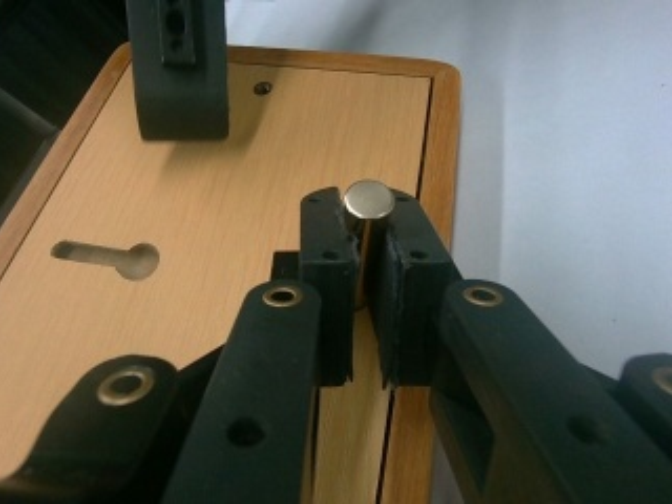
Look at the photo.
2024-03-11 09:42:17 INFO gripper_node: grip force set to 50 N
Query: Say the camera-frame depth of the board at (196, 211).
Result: 125 mm
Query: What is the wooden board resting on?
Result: A plain whitish surface.
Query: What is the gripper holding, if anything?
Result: A small metal cylinder or pin.
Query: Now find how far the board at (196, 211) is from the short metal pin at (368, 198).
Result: 54 mm
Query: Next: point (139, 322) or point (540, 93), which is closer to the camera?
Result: Point (139, 322)
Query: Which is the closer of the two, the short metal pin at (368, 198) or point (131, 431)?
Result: Point (131, 431)
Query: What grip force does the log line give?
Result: The log line gives a grip force of 50 N.
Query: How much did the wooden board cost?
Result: Can't tell from the photo.
